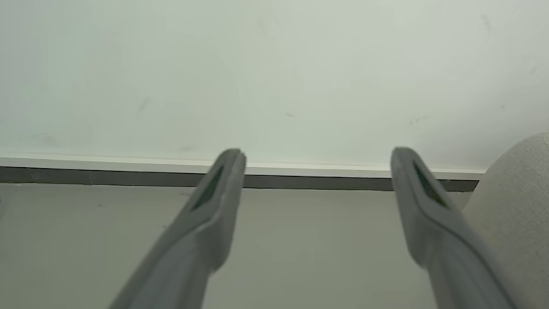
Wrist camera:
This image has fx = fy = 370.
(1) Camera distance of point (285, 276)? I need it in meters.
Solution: 0.681 m
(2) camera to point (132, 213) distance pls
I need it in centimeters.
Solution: 75.7 cm
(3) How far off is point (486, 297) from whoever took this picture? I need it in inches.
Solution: 2.4 in
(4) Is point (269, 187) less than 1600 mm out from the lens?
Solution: Yep
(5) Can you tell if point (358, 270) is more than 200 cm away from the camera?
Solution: Nope
